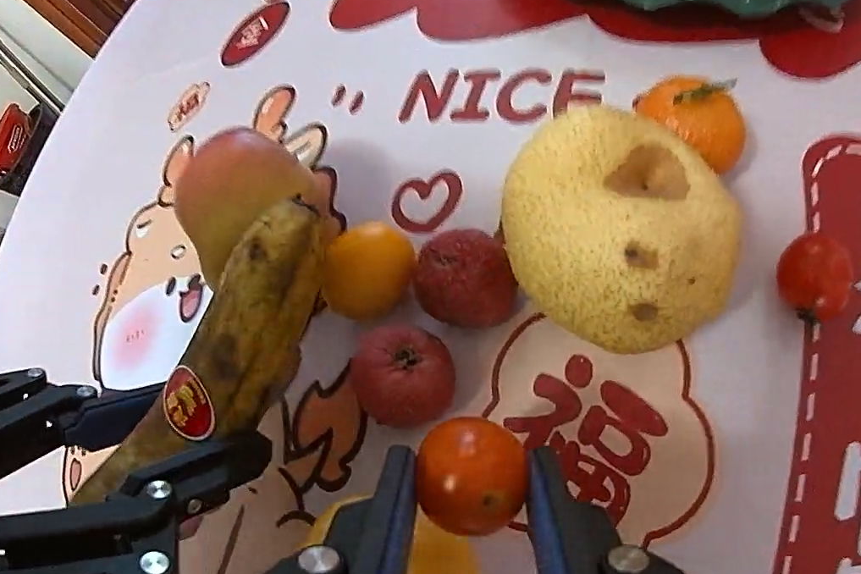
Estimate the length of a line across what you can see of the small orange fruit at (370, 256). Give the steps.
Real size ≈ 3.6 cm
Edge pixels: (353, 319), (381, 222)
Size in pixels = √((381 − 353)² + (319 − 222)²) = 101 px
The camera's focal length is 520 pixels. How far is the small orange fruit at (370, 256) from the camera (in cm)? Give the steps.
Depth = focal length × real size ÷ size in pixels = 520 × 3.6 ÷ 101 = 18.5 cm
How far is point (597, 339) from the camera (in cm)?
13.5
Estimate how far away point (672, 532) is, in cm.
14.4
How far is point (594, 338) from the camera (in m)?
0.135
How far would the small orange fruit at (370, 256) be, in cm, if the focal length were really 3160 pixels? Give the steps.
Depth = focal length × real size ÷ size in pixels = 3160 × 3.6 ÷ 101 = 112.6 cm
